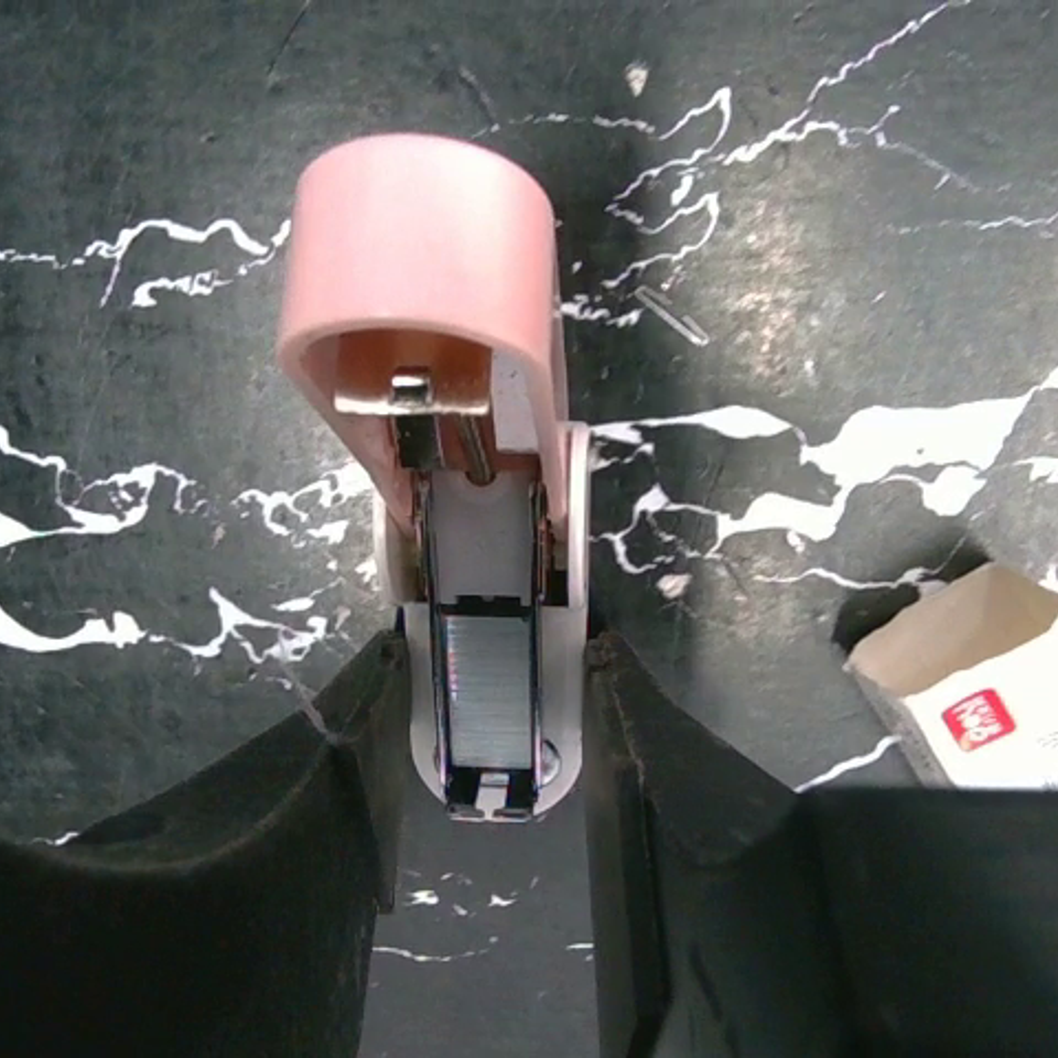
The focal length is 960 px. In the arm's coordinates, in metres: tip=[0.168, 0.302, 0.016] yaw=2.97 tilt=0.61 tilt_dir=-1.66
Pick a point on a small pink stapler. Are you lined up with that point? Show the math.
Small pink stapler: at (393, 358)
Going straight down, the gripper lands at: (498, 651)
Gap right in the picture ~ -0.003 m
Gap up in the picture ~ 0.049 m
Picture right, in the arm's axes = (cos(yaw), sin(yaw)) = (cos(2.97), sin(2.97)) = (-0.985, 0.171)
Picture up, in the arm's axes = (-sin(yaw), cos(yaw)) = (-0.171, -0.985)
Move = gap right * picture right + gap up * picture up = -0.003 * (-0.985, 0.171) + 0.049 * (-0.171, -0.985) = (-0.005, -0.049) m
New position = tip + move = (0.168, 0.302) + (-0.005, -0.049) = (0.163, 0.253) m
Length of the move = sqrt((-0.005)**2 + (-0.049)**2) = 0.049 m
Lined up (within 0.02 m)? 0.049 >= 0.02, so no
